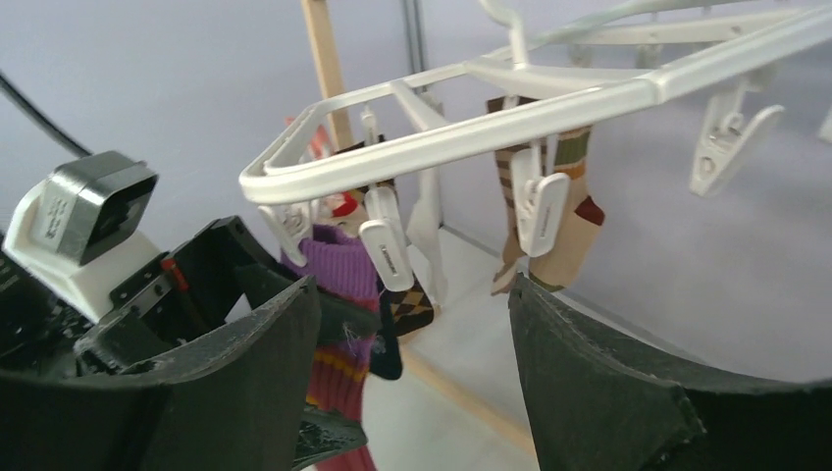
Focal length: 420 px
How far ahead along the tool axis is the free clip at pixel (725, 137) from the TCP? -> 3.7 inches
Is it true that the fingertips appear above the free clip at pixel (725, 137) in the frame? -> no
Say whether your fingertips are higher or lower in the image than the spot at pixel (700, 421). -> higher
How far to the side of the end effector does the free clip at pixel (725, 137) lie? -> 6.3 inches right
